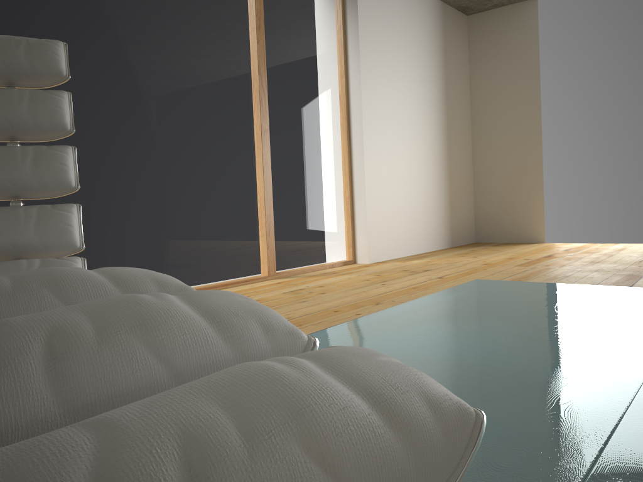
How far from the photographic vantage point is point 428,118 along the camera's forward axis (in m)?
5.26

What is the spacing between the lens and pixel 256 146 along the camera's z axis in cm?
368

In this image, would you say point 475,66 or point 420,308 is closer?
point 420,308

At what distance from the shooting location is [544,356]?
168 centimetres

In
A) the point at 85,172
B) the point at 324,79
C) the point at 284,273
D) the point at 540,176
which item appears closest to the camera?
the point at 85,172

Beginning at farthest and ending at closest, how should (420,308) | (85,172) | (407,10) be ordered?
(407,10) → (85,172) → (420,308)

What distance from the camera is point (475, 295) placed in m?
2.77

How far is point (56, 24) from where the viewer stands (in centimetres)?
264

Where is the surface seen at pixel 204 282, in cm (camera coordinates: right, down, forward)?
(-70, 34, 332)

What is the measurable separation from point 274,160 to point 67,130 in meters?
2.41

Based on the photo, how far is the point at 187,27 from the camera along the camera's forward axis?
128 inches

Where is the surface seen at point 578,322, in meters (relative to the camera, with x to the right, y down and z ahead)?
(0.97, 0.37, 2.10)

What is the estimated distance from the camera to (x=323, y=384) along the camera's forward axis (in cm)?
31

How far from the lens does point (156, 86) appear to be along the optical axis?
307 cm

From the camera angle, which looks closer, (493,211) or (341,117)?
(341,117)

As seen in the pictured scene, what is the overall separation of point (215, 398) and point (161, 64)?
10.2ft

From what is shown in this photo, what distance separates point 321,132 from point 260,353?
12.7ft

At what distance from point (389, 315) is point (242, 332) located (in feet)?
6.56

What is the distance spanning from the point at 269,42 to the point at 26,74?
2.52 metres

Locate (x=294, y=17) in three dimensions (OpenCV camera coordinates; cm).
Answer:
(-19, -148, 400)

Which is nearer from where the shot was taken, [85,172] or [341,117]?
[85,172]

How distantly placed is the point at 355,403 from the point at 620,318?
7.10ft

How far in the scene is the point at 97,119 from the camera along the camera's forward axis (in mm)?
2797
